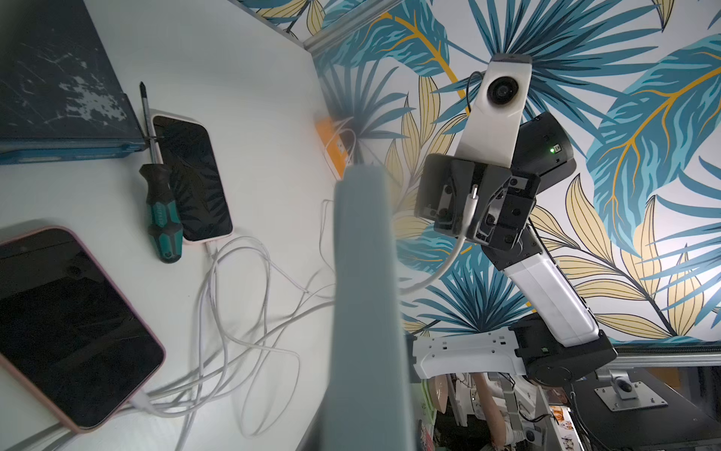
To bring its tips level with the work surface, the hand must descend 265 mm.
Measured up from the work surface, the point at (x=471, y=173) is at 323 mm.
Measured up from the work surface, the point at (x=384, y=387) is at 292 mm.
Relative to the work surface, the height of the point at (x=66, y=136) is 42 mm.
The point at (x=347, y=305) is 284 mm above the work surface.
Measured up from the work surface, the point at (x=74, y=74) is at 44 mm.
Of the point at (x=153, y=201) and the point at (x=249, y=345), the point at (x=153, y=201) is higher.
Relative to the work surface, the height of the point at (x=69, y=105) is 43 mm.
